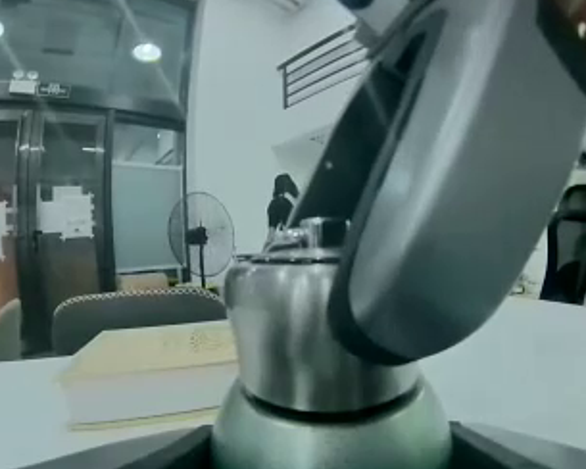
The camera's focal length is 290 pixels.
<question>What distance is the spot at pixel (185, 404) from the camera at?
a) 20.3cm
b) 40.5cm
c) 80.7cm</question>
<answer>a</answer>
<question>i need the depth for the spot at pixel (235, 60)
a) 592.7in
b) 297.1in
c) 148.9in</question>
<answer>c</answer>
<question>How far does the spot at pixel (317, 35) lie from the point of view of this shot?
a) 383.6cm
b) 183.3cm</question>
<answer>a</answer>
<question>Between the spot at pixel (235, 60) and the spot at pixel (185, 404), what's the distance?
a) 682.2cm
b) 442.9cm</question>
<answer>b</answer>
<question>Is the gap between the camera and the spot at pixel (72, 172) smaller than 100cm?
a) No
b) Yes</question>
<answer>a</answer>
